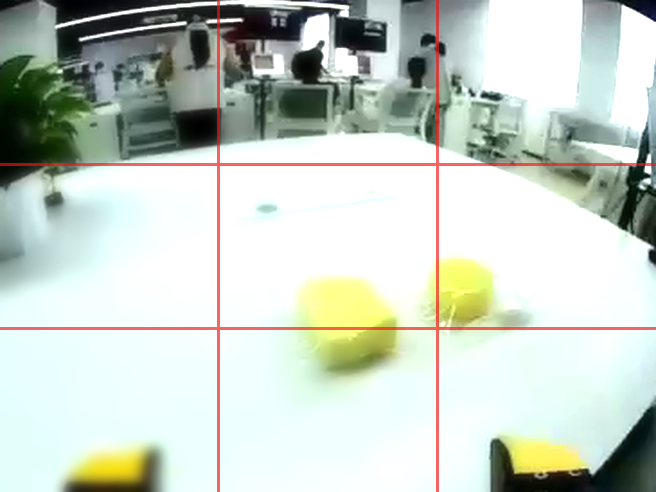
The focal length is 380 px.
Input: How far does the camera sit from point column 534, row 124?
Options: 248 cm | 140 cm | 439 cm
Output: 439 cm
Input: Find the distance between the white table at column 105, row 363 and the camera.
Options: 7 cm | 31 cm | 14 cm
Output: 31 cm
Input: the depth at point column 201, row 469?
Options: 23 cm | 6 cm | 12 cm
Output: 23 cm
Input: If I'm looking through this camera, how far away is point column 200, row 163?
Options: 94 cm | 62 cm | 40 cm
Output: 94 cm
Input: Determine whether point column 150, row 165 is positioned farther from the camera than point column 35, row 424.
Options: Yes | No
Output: Yes
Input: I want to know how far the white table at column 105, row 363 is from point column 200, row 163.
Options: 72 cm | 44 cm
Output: 72 cm
